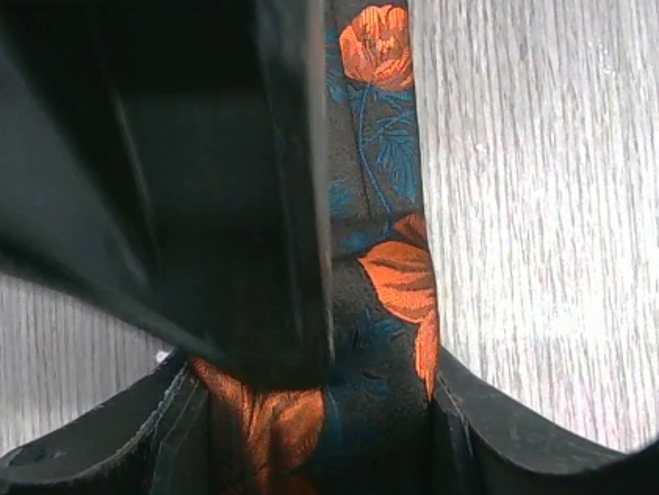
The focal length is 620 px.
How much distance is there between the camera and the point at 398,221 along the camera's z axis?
116 mm

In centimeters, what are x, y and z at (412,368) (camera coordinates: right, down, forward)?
(1.5, 2.1, 10.8)

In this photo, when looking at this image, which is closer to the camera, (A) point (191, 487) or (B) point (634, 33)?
(A) point (191, 487)

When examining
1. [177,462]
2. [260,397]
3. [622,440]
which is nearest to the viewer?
[177,462]

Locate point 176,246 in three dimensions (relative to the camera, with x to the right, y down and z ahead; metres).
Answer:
(-0.019, 0.000, 0.075)

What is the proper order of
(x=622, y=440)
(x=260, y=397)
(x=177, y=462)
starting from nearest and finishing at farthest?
(x=177, y=462) < (x=260, y=397) < (x=622, y=440)

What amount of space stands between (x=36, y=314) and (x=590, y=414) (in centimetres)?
14.3

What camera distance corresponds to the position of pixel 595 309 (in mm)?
151

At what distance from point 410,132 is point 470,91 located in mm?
46

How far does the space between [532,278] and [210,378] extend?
0.281ft

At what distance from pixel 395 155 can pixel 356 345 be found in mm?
37

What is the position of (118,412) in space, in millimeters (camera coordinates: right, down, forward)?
(-31, 24, 89)

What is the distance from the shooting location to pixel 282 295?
0.085 m

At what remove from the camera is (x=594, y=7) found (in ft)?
0.520

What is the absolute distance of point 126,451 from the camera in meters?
0.072

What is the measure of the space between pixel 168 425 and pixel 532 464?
0.161 ft

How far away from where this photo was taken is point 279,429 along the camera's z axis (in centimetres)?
10.5

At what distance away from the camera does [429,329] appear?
0.361 feet

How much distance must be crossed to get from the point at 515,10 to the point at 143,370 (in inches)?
5.25

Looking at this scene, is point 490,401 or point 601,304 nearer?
point 490,401

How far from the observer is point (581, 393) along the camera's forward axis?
149 millimetres

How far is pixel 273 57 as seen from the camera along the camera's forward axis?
52 millimetres
